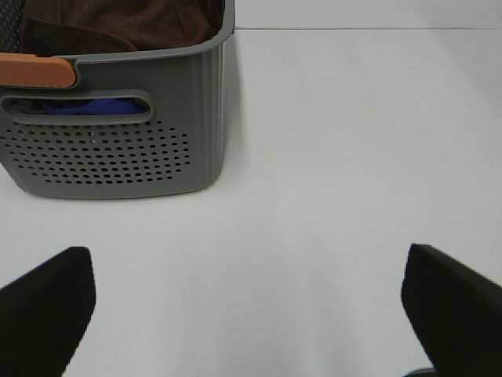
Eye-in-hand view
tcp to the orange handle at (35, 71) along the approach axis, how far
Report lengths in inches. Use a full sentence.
Along where the gripper points, the separation between its tips and the orange handle at (35, 71) is 8 in.

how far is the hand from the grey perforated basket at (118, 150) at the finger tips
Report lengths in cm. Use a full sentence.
The distance from the fingertips to the grey perforated basket at (118, 150) is 28 cm.

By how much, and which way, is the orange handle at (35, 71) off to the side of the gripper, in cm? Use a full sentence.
I need to move sideways to line up with the orange handle at (35, 71), and the move is 15 cm left.

